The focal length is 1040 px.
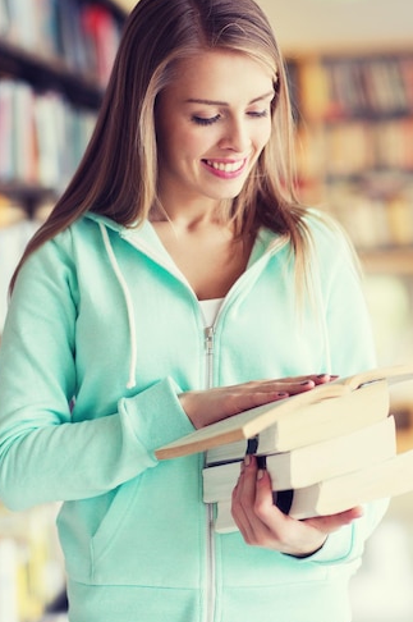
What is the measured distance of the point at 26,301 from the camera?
46.9 inches

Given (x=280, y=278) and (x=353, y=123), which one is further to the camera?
(x=353, y=123)

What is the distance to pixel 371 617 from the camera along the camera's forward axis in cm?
367

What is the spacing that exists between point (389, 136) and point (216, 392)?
5.68 metres

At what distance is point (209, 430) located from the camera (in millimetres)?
1036

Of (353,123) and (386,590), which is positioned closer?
(386,590)

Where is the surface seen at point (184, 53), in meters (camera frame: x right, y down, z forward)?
(-0.03, -0.30, 1.19)

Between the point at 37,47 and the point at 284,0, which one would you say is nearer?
the point at 37,47

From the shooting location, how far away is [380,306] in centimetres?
657

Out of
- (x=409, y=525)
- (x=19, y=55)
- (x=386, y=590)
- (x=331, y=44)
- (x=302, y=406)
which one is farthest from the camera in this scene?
(x=331, y=44)

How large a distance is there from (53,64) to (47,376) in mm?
2346

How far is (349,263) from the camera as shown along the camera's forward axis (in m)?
1.30

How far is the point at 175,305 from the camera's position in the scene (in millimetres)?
1222

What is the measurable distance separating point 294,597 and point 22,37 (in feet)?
7.28

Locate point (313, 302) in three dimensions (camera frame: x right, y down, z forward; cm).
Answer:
(13, -1, 124)

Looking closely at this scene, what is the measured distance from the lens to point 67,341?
47.5 inches

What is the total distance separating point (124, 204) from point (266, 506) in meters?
0.41

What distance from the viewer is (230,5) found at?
1.22m

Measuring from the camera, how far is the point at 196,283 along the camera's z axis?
127 centimetres

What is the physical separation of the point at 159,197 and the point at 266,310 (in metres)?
0.21

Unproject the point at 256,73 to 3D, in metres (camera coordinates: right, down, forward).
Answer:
(0.06, -0.28, 1.21)

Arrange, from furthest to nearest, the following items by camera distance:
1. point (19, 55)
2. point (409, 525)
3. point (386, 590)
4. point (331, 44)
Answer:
point (331, 44) > point (409, 525) > point (386, 590) > point (19, 55)

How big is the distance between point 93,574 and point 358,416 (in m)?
0.36
